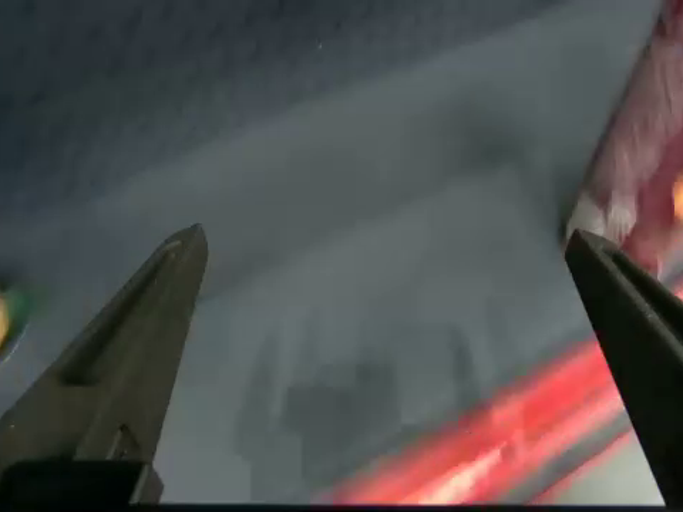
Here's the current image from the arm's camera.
<question>Looking at this photo, what's the depth of point <228, 339>? Roughly is fine.</question>
<answer>30cm</answer>
<question>How far back from the lens is point <152, 386>? Roughly is fine.</question>
<answer>9cm</answer>
<question>Checking: how far is point <474, 216> from my camera right now? Roughly is fine.</question>
<answer>33cm</answer>
<question>Depth to point <548, 191>, please. Roughly is fine.</question>
<answer>34cm</answer>
<question>Tell me the distance between point <474, 216> and point <411, 455>. Roughly is fine.</question>
<answer>17cm</answer>
